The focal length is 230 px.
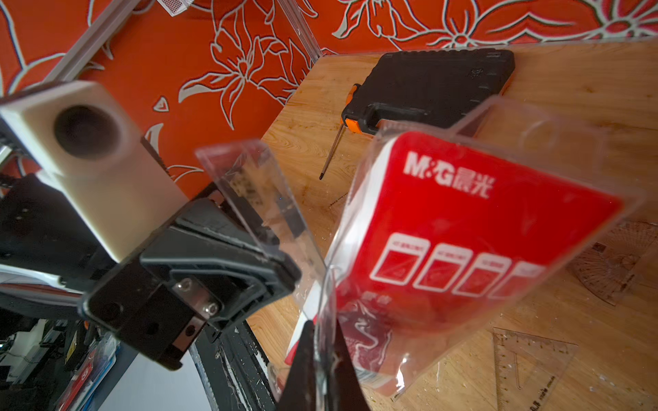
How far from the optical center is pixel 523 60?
1.364ft

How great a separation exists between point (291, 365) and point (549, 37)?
63.3cm

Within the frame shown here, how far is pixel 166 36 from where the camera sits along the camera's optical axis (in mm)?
594

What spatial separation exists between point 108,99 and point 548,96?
21.21 inches

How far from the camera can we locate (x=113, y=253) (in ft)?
0.384

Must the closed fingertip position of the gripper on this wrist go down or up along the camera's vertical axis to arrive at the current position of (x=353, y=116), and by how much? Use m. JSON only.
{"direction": "up", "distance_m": 0.220}

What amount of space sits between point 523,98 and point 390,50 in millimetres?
379

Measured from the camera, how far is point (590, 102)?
1.091 ft

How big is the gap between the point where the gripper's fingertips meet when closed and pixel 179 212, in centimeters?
10.3

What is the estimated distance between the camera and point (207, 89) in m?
0.690

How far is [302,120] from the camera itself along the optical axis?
2.309 feet

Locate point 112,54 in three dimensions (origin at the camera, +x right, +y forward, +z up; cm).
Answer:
(-49.5, 54.3, 32.2)

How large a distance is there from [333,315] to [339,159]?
480 millimetres

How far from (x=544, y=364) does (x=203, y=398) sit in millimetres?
546

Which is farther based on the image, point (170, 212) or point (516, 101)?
point (516, 101)

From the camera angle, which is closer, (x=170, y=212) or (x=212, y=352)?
(x=170, y=212)

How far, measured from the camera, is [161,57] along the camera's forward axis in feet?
1.973

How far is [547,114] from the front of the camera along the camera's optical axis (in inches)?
13.89

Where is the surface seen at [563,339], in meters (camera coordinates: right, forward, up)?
(0.259, 0.247, -0.139)

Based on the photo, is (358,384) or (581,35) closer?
(358,384)

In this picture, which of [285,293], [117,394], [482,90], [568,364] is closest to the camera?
[285,293]

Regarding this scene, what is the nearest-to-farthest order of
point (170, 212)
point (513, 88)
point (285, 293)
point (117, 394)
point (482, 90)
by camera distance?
point (285, 293) → point (170, 212) → point (482, 90) → point (513, 88) → point (117, 394)

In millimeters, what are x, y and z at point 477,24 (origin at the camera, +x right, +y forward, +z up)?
(320, 470, 336)

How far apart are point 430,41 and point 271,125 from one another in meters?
0.508

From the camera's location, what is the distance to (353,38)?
2.281ft

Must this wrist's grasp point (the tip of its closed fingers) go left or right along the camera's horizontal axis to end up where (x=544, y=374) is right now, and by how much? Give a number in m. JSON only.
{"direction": "right", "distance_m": 0.234}

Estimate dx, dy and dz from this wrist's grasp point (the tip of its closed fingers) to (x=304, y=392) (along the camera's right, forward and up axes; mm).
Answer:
(-5, -34, 3)
